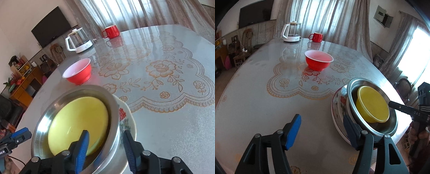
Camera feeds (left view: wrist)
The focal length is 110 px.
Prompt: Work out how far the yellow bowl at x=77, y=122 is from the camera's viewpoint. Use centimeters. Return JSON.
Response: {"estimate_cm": 17.3}

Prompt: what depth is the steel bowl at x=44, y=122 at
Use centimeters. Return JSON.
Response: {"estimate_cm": 17.8}

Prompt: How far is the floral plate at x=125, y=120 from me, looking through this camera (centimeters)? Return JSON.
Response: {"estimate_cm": 14.7}

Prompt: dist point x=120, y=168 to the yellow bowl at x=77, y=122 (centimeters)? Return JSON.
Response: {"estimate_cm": 10.9}

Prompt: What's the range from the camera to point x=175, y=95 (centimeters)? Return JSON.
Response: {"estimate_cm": 18.5}

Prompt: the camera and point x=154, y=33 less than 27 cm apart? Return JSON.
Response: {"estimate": false}

